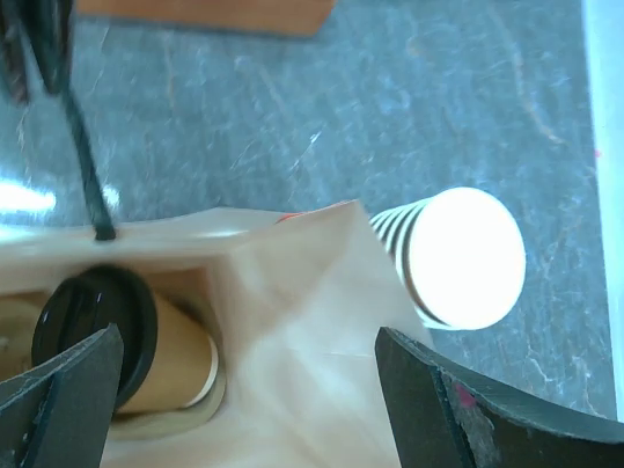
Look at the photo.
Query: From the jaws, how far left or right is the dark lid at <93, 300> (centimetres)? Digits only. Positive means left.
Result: +8.6
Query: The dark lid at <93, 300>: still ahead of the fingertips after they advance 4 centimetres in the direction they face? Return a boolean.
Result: true
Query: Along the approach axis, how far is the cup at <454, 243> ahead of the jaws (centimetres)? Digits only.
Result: 11.5
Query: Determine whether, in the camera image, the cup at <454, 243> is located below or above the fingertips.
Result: above
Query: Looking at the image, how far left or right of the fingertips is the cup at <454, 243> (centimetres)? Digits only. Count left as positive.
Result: -12.6
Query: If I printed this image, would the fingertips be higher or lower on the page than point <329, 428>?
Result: higher
